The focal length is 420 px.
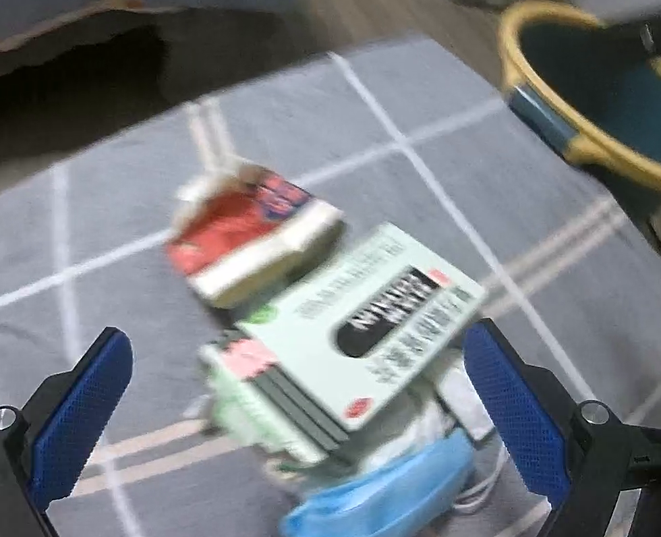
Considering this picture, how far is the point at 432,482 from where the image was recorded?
0.451ft

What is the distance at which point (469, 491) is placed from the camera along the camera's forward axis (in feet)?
0.59

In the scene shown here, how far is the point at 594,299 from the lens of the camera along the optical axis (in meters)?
0.23

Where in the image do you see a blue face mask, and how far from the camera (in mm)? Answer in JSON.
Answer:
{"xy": [381, 510], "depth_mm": 126}

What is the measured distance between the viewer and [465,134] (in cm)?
28.5

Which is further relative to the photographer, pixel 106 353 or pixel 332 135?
pixel 332 135

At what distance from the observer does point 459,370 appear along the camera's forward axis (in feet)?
0.64

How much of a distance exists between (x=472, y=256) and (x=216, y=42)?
1.801 feet

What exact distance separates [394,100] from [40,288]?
291mm

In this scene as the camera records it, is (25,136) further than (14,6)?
Yes

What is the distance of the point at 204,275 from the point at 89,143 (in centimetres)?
55.0

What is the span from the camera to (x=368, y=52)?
329mm

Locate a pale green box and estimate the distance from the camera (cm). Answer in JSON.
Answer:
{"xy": [354, 334], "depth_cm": 18.0}

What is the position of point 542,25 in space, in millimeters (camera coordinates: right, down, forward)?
(237, -250, 348)

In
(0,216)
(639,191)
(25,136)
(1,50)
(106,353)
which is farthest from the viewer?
(25,136)

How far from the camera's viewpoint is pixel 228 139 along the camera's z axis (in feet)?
0.92

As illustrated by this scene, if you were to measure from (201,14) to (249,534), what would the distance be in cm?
61.9

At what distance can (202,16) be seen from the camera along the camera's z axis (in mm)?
505

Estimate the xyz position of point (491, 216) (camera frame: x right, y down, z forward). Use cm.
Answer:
(10.5, -3.1, 25.3)
